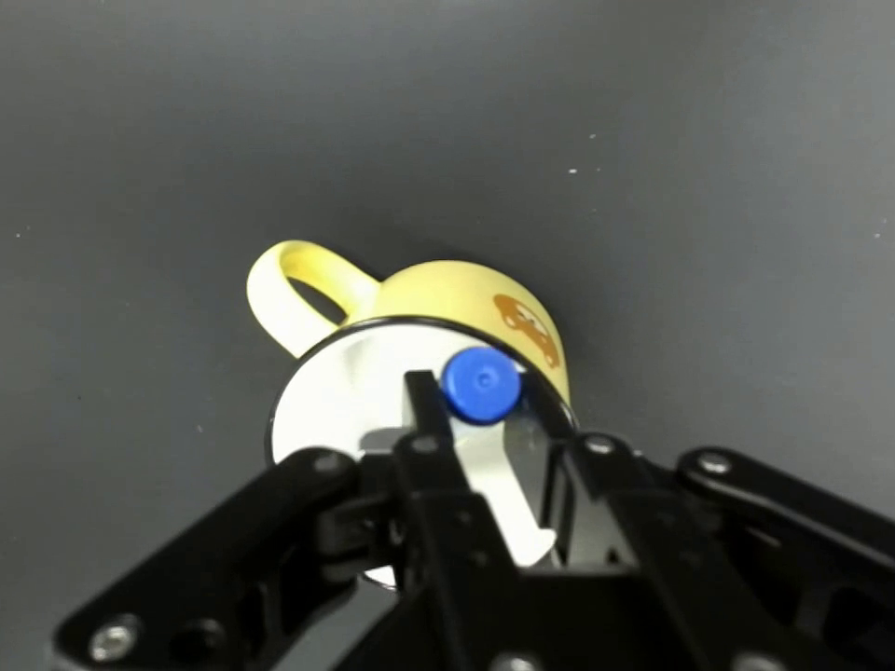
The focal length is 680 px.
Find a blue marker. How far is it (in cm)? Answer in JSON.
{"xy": [483, 386], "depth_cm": 16.1}
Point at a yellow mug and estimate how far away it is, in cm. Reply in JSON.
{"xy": [447, 291], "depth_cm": 21.9}
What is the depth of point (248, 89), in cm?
26.6
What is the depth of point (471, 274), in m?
0.24
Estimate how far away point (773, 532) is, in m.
0.11
